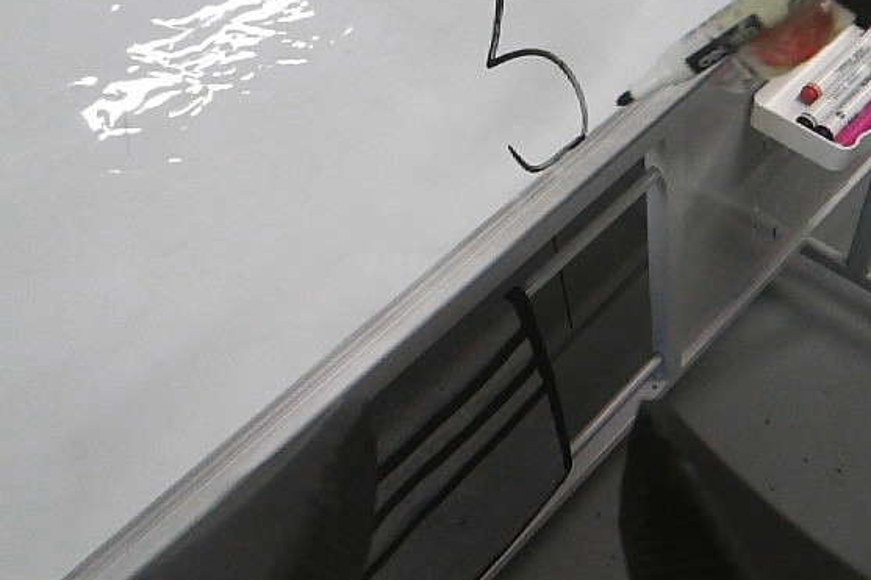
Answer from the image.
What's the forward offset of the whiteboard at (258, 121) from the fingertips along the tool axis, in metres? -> Approximately 0.222 metres.
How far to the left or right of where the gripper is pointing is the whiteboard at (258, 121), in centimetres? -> About 9.8 centimetres left.
